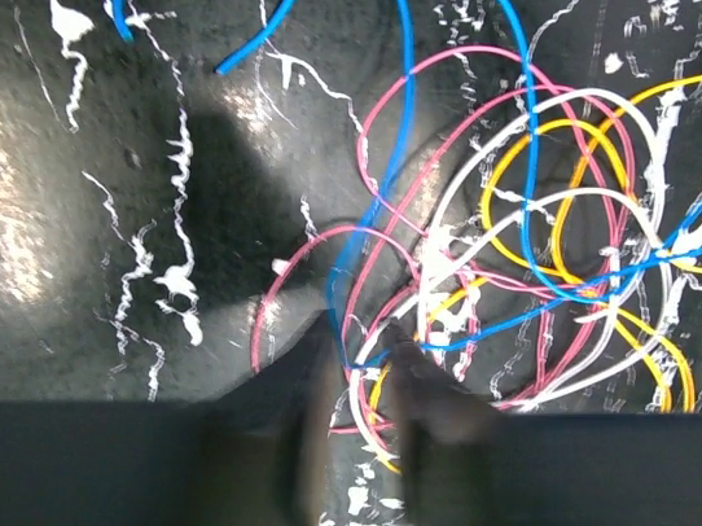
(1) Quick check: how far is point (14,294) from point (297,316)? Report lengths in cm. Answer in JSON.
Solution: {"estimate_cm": 7.9}
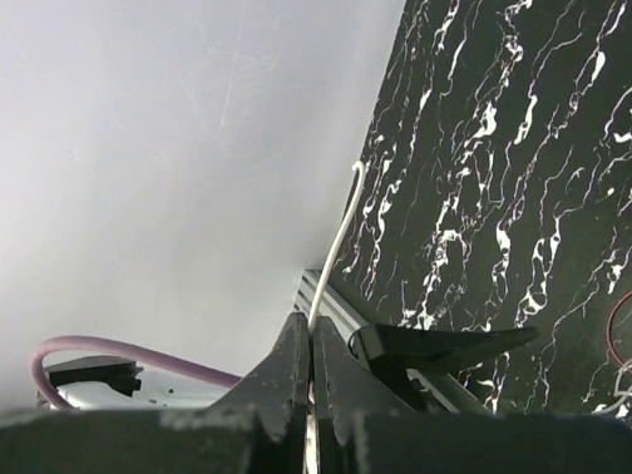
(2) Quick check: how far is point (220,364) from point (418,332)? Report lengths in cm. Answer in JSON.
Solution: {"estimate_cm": 68.4}
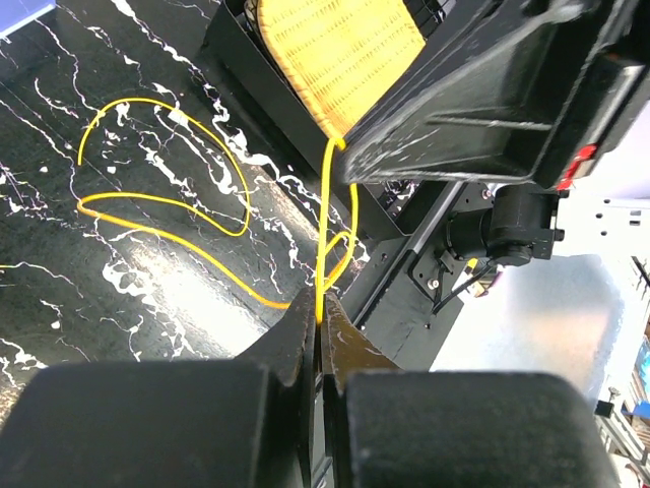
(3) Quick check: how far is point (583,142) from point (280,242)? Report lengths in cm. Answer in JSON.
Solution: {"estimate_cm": 31.3}
